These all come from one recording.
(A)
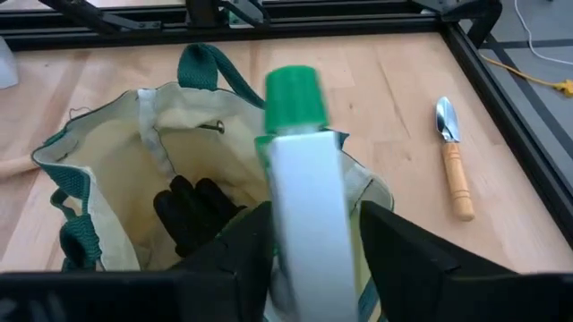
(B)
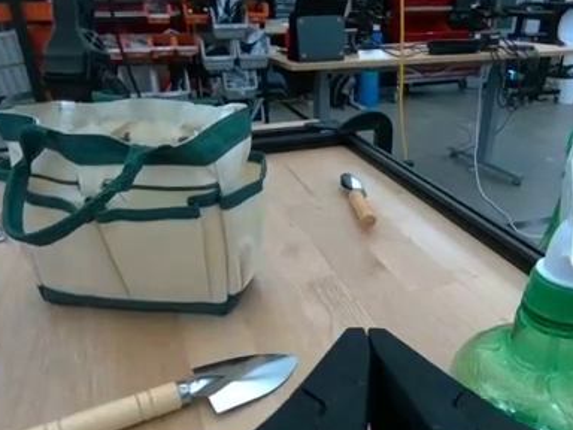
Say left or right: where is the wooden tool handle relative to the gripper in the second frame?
left

